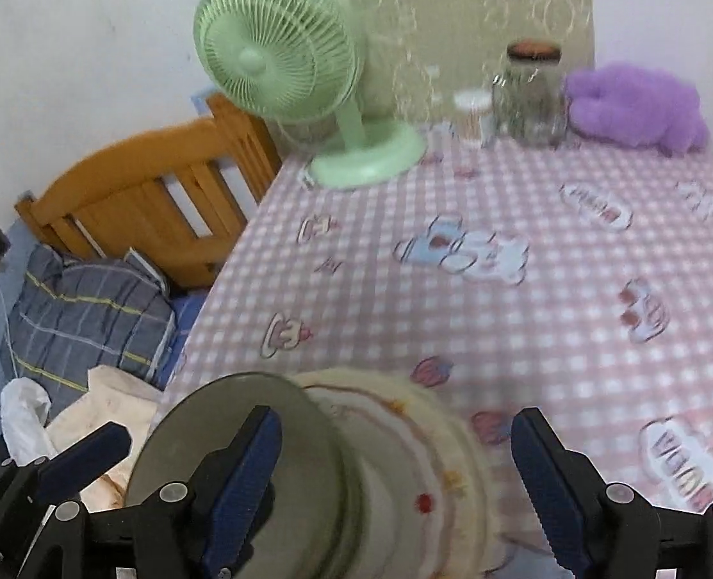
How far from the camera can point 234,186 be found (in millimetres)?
766

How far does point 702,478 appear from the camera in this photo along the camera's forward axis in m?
0.172

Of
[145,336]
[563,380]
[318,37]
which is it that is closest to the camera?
[563,380]

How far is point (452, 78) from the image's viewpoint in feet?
1.745

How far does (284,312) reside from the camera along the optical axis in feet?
1.292

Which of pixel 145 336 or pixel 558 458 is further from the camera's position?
pixel 145 336

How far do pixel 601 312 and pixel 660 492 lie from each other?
0.529 ft

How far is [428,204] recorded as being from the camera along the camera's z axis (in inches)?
17.64

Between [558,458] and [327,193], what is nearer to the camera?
[558,458]

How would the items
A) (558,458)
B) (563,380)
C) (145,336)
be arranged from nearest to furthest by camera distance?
(558,458)
(563,380)
(145,336)

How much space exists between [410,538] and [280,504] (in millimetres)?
95

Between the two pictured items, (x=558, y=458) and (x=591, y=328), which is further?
(x=591, y=328)

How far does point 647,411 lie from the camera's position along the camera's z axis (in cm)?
22.2

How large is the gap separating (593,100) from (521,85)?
4.73 inches

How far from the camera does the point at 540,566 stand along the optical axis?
7.18 inches

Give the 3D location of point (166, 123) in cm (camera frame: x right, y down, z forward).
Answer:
(-38.2, -33.1, 67.2)

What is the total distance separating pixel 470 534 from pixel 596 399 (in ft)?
0.469

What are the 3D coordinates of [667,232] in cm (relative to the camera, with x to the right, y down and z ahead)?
(32.6, -6.6, 32.1)

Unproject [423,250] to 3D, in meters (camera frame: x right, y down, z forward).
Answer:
(0.067, -0.040, 0.397)

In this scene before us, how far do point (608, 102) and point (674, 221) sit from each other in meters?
0.207

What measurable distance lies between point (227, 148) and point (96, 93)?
1.164 feet

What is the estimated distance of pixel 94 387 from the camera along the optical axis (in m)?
0.634

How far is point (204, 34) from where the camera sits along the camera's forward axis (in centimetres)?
35.5
